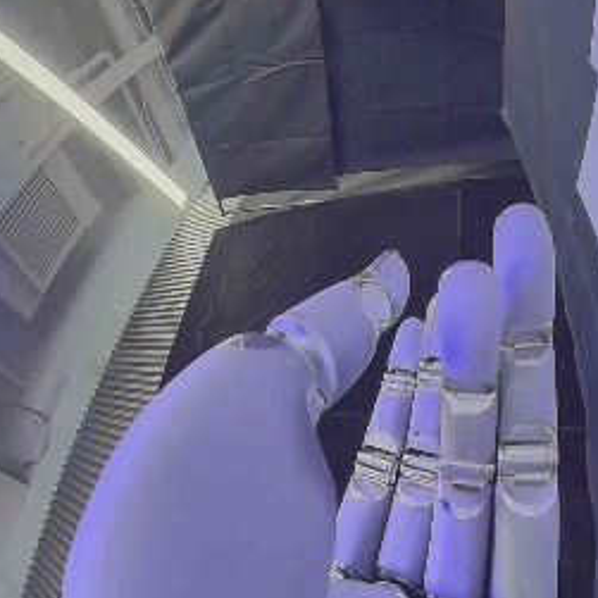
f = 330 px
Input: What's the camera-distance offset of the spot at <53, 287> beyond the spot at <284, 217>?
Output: Approx. 9.0 inches
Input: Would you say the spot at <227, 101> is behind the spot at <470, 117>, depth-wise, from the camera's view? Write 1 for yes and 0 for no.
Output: 1
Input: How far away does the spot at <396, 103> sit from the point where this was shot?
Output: Approx. 42.3 inches
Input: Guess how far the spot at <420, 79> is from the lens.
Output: Approx. 39.1 inches
